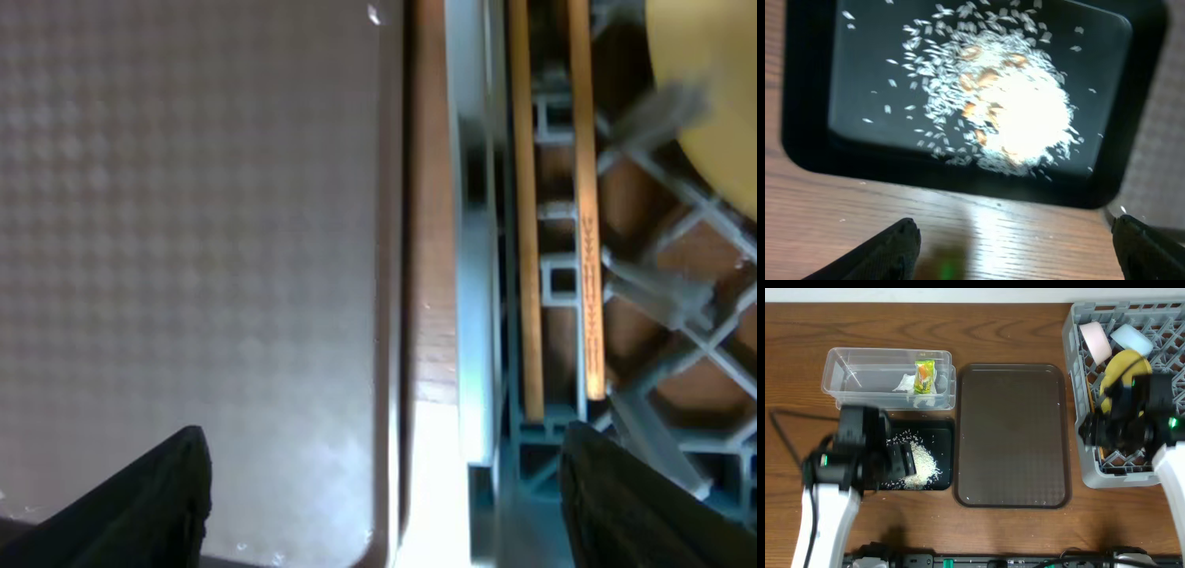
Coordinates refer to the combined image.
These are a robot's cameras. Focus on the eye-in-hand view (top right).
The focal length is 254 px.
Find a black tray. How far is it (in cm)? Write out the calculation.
Location: (809, 93)
Edge pixels: (783, 104), (1144, 104)
Size in pixels = 1144 - 783 = 361 px
Physical size ≈ 27.8 cm
Distance = focal length × physical size / size in pixels = 254 × 27.8 / 361 = 19.6 cm
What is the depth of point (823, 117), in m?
0.21
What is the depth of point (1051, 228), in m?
0.27
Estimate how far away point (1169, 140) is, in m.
0.26
